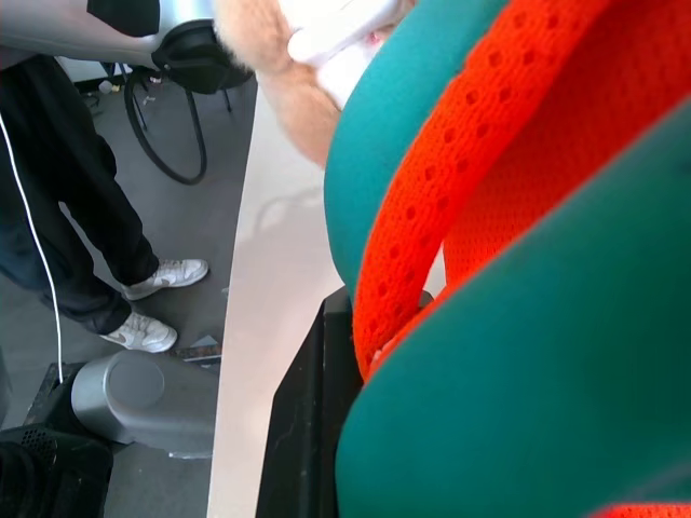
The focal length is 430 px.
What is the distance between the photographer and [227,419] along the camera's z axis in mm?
266

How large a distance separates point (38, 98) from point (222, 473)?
0.85 meters

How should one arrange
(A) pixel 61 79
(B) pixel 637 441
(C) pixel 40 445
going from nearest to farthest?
1. (B) pixel 637 441
2. (C) pixel 40 445
3. (A) pixel 61 79

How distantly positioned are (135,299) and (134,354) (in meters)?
0.91

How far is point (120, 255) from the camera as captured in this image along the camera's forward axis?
42.02 inches

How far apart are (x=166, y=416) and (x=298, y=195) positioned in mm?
243

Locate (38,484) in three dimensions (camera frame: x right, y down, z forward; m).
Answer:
(-0.198, 0.149, 0.278)

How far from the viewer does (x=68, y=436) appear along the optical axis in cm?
31.8

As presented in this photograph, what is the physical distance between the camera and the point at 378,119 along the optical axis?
0.214 feet

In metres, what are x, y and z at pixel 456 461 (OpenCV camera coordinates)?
(0.015, 0.026, 0.055)

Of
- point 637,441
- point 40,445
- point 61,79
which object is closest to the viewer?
point 637,441

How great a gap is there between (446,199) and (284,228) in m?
0.31

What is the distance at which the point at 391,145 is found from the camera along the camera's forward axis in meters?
0.06

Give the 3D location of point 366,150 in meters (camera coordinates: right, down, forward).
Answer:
(0.004, -0.017, 0.066)

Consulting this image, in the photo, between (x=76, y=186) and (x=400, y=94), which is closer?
(x=400, y=94)

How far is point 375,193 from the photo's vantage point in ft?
0.21

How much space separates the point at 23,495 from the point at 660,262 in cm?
35.6

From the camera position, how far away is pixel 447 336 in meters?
0.06

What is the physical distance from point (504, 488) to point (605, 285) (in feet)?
0.09

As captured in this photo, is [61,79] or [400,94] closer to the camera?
[400,94]

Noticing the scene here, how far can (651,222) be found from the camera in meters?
0.05

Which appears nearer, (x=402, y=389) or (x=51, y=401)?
(x=402, y=389)

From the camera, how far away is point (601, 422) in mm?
50
